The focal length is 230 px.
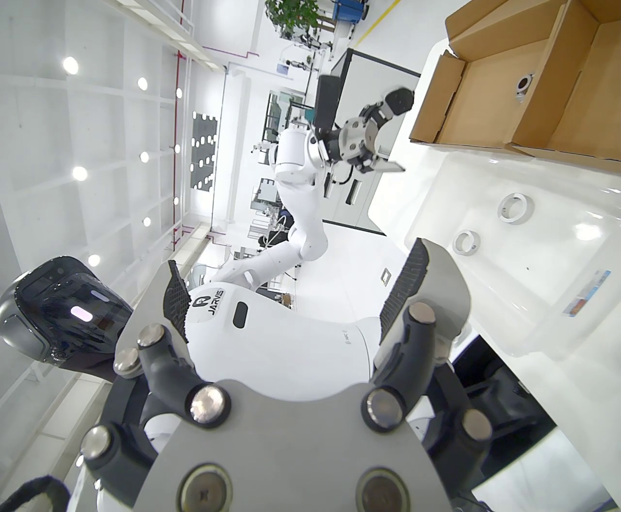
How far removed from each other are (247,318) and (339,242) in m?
3.350

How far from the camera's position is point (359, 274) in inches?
110.96

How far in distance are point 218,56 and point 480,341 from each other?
6.755 m

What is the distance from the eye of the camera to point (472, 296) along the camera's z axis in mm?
413

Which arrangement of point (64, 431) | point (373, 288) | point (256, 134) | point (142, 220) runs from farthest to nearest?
point (256, 134) → point (142, 220) → point (64, 431) → point (373, 288)

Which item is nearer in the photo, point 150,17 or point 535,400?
point 535,400

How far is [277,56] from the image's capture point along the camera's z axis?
492.2cm

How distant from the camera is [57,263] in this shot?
421 millimetres

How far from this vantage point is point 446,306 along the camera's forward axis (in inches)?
2.89

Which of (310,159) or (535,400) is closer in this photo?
(310,159)

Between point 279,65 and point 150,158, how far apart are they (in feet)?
11.470

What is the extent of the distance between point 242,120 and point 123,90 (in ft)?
7.911

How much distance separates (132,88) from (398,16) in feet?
14.566

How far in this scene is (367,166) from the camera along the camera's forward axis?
391 millimetres

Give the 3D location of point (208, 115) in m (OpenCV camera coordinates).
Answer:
(-2.175, -3.267, 5.583)

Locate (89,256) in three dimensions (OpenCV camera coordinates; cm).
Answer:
(-359.7, 12.0, 394.0)

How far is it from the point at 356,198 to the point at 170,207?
240.85 inches

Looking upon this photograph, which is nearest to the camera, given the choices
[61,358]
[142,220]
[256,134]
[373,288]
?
[61,358]

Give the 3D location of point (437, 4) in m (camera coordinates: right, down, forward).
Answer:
(1.231, -2.130, 1.788)

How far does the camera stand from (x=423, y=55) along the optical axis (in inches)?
75.76

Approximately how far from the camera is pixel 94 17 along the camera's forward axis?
9.664 feet

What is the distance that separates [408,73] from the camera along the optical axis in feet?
3.111
